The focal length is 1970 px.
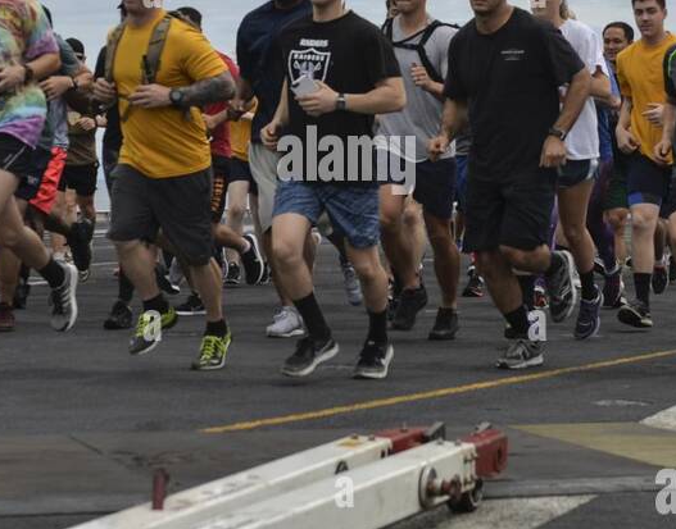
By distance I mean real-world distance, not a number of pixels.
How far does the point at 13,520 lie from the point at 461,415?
3210 mm

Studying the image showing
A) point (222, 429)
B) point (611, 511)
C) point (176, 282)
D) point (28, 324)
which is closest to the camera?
point (611, 511)

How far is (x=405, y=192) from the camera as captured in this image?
1298cm

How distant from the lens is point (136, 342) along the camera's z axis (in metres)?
10.7

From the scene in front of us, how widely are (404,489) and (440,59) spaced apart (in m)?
7.60

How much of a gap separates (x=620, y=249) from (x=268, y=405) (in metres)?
10.6

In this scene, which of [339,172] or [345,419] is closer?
[345,419]

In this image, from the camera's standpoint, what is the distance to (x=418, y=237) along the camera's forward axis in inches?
542

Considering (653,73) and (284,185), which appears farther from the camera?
(653,73)

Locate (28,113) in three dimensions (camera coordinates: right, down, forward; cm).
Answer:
(-161, -79, 1022)

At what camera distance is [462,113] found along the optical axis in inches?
438

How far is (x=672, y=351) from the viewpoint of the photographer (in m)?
11.9

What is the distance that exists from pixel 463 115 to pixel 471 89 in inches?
10.5

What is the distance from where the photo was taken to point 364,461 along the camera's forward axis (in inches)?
226

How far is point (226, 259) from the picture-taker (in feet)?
67.9

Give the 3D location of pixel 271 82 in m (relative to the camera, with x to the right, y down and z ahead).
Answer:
(-0.41, -1.13, 12.20)

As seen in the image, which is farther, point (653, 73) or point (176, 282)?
point (176, 282)

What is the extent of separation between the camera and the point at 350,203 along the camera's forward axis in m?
10.2

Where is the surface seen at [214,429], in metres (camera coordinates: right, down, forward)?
(-0.50, 0.67, 7.94)

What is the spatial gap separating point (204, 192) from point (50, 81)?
104cm

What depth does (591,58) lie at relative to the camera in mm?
14049

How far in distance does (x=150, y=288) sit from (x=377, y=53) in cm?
192

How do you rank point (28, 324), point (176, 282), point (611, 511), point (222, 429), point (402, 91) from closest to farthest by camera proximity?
point (611, 511), point (222, 429), point (402, 91), point (28, 324), point (176, 282)
